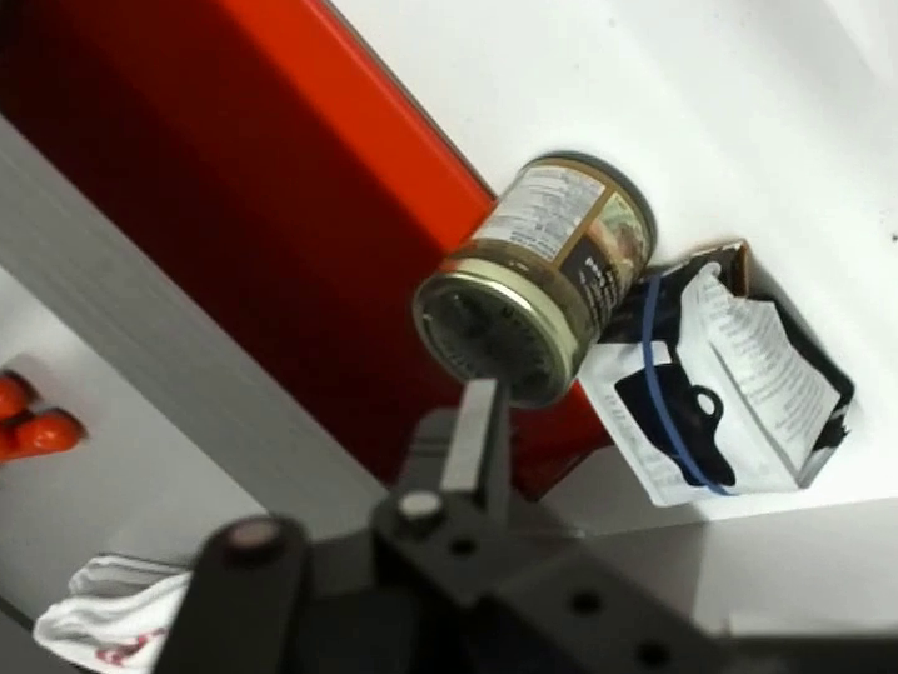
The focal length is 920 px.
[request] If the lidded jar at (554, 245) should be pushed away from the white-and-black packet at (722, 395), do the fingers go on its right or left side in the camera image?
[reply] right
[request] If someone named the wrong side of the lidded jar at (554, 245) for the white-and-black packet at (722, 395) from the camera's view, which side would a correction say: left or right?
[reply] right
